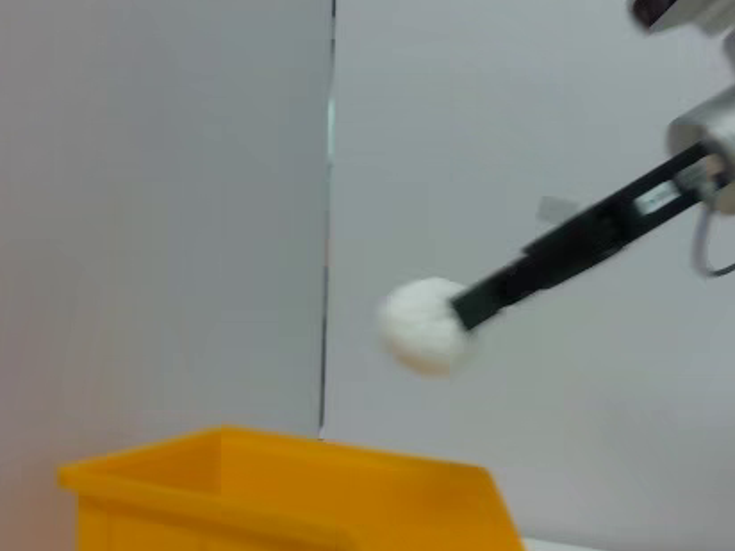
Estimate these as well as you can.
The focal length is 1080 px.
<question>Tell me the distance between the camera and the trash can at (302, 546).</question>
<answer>About 48.7 centimeters.</answer>
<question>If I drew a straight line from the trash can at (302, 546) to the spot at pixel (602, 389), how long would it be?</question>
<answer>I get 44.1 centimeters.</answer>
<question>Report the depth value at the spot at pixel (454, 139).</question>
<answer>Somewhere near 90.1 centimeters.</answer>
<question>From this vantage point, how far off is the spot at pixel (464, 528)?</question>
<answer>Somewhere near 58.9 centimeters.</answer>
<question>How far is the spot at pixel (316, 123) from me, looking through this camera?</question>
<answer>Roughly 91.3 centimeters.</answer>
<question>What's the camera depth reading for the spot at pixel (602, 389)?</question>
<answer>87.1 centimeters.</answer>
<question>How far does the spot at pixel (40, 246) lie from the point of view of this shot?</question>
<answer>I'd say 61.3 centimeters.</answer>
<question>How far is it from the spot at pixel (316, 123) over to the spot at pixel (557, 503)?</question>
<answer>I get 37.0 centimeters.</answer>
